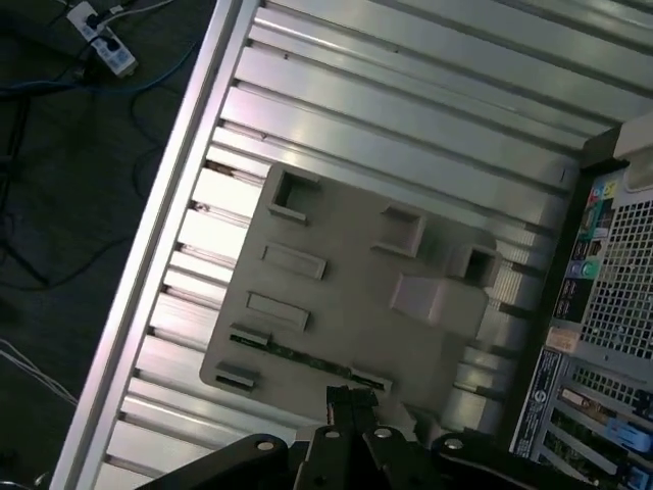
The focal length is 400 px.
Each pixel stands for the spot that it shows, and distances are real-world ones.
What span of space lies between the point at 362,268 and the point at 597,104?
271 millimetres

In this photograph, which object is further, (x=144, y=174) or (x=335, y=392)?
(x=144, y=174)

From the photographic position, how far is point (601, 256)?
0.316 meters

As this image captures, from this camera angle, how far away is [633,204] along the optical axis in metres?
0.301

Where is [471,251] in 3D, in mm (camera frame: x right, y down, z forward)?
(119, 1, 328)

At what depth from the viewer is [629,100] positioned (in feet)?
1.234

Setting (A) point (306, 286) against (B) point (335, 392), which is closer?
(B) point (335, 392)

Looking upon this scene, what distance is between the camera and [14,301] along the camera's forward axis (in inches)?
45.77

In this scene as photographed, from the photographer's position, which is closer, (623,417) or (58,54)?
(623,417)

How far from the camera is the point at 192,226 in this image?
0.364 m

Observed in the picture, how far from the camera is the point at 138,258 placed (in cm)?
36.0

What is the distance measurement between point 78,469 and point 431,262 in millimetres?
366

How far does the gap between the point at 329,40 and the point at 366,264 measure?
21.0 centimetres

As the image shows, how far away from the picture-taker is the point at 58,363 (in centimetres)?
116.8

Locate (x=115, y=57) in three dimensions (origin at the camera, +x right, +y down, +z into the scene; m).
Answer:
(-0.608, -0.555, 1.153)

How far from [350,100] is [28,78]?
47.77 inches

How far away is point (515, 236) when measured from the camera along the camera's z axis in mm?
371
